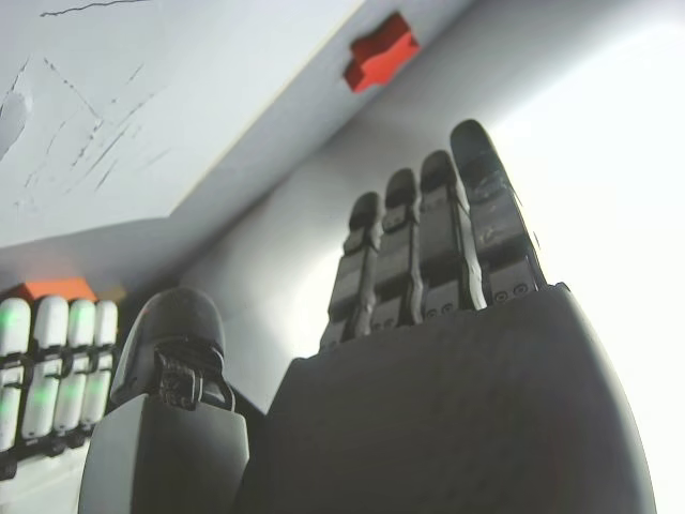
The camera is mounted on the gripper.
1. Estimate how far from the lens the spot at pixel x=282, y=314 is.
The spot at pixel x=282, y=314 appears at a camera distance of 46.1 centimeters.
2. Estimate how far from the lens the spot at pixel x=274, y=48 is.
The spot at pixel x=274, y=48 appears at a camera distance of 18.5 centimeters.
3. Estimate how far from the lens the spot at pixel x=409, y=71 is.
The spot at pixel x=409, y=71 appears at a camera distance of 33.4 centimeters.
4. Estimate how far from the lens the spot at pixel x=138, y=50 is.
The spot at pixel x=138, y=50 appears at a camera distance of 13.4 centimeters.
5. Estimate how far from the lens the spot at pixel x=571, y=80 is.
The spot at pixel x=571, y=80 appears at a camera distance of 28.7 centimeters.
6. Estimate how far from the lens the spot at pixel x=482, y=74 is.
The spot at pixel x=482, y=74 appears at a camera distance of 31.0 centimeters.
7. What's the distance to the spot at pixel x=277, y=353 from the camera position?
As far as I can tell, the spot at pixel x=277, y=353 is 47.3 centimeters from the camera.
